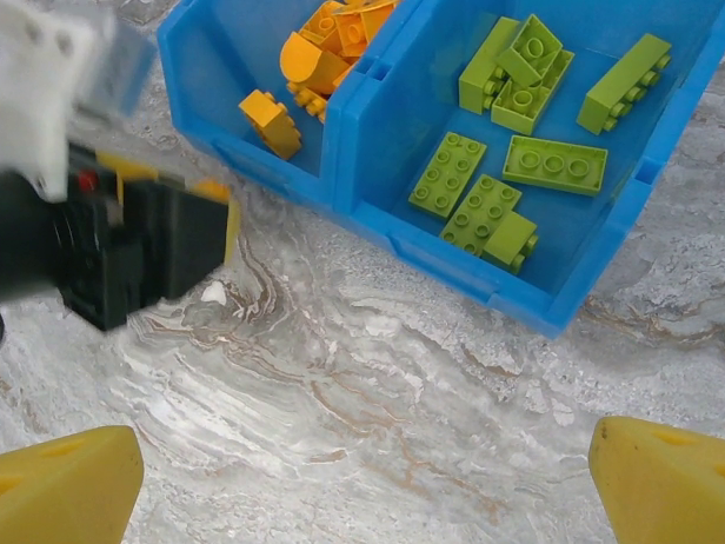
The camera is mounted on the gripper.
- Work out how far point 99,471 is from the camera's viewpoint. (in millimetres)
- 81 mm from the camera.
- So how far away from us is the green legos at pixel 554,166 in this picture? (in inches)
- Somewhere near 12.5 in.
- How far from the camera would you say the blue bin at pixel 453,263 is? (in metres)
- Looks like 0.266 m.
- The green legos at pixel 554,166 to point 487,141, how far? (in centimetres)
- Estimated: 5.3 cm.
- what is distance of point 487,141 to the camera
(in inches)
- Around 13.5 in.
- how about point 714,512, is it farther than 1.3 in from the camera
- Yep
